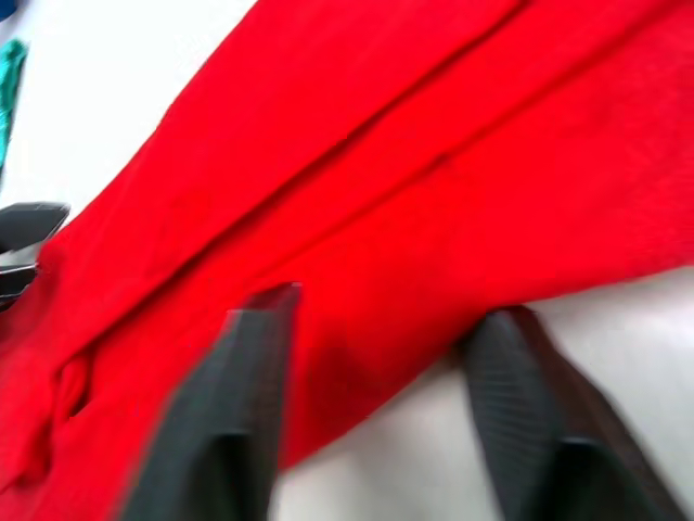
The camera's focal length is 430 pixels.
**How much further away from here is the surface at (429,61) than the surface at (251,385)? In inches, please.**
~1.4 in.

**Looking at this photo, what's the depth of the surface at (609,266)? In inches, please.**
~2.9 in.

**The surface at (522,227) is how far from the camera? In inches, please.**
~3.2 in.

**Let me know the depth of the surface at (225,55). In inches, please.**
~6.4 in.

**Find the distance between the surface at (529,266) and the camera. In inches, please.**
~3.1 in.

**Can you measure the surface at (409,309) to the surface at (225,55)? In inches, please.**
~5.1 in.

